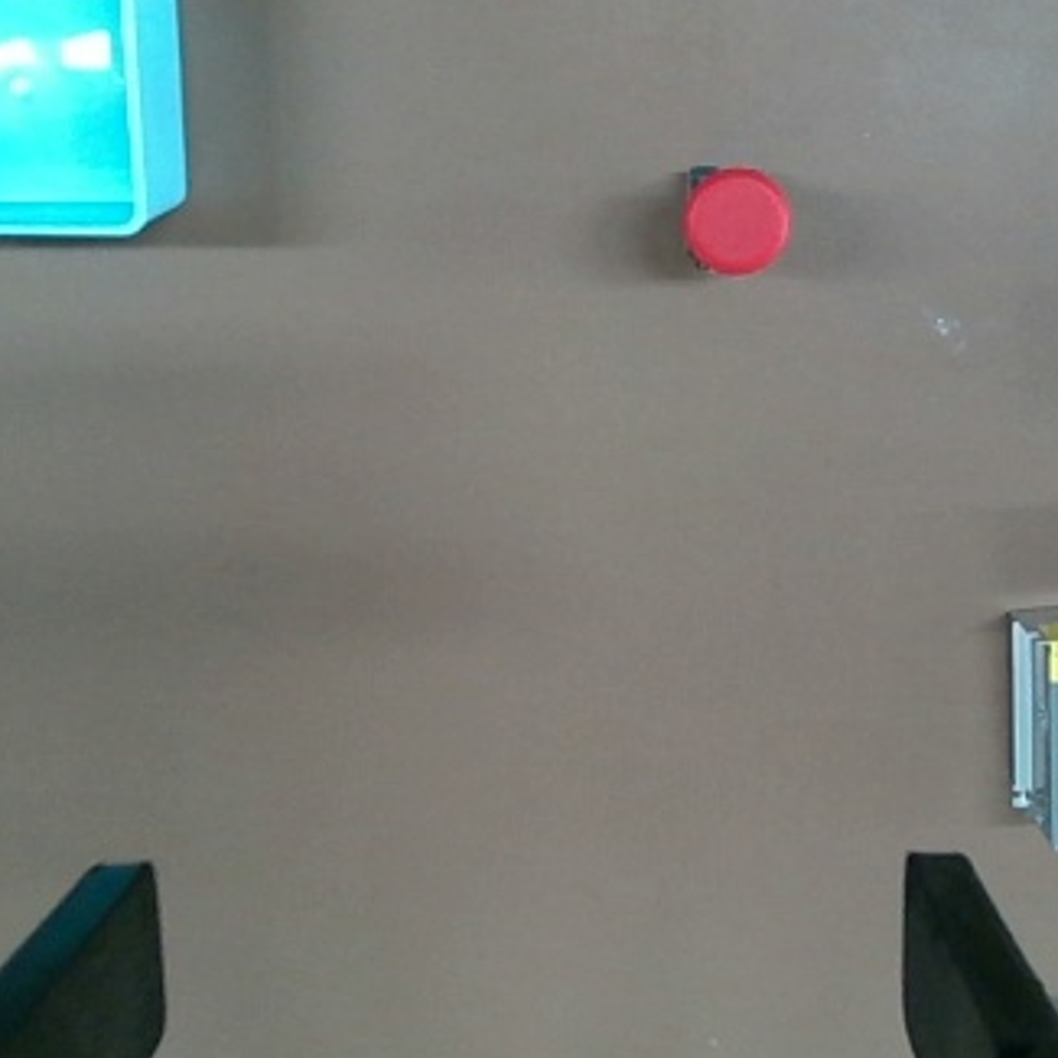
Tell me how wide the red button is. Reply in plain English.
It measures about 3.7 cm.
